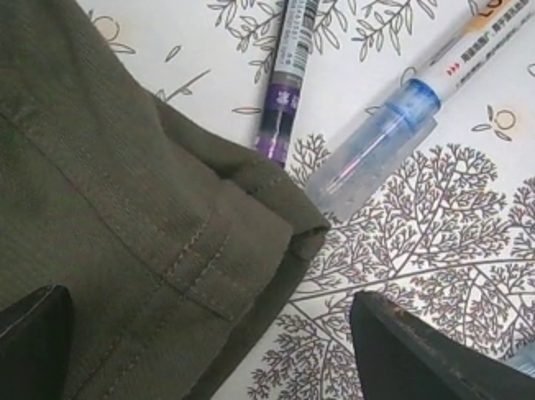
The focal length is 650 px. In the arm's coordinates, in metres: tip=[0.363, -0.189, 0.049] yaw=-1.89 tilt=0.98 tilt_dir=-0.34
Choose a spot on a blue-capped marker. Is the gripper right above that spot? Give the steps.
Blue-capped marker: at (379, 146)
Where the gripper would land: (209, 305)
Error right in the image ≈ 0.045 m
Error up in the image ≈ 0.041 m
Image right, in the arm's axes = (cos(yaw), sin(yaw)) = (cos(-1.89), sin(-1.89)) = (-0.314, -0.949)
Image up, in the arm's axes = (-sin(yaw), cos(yaw)) = (0.949, -0.314)
Move = error right × image right + error up × image up = 0.045 × (-0.314, -0.949) + 0.041 × (0.949, -0.314) = (0.025, -0.056) m
New position = tip + move = (0.363, -0.189) + (0.025, -0.056) = (0.388, -0.245) m
Distance to move = √(0.025² + (-0.056)²) = 0.061 m
Lined up (within 0.02 m)? 0.061 ≥ 0.02, so no
